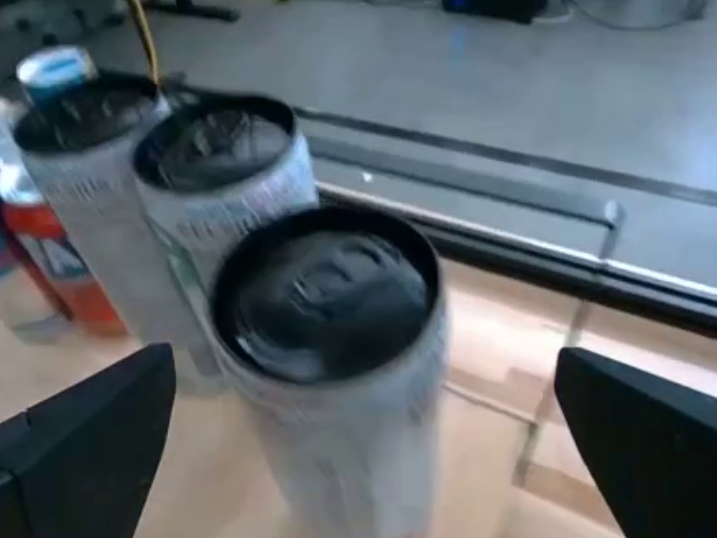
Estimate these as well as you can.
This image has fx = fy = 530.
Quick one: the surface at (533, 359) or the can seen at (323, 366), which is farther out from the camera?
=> the surface at (533, 359)
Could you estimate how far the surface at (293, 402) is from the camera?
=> 133 millimeters
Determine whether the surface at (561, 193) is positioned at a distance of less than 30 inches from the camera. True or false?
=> false
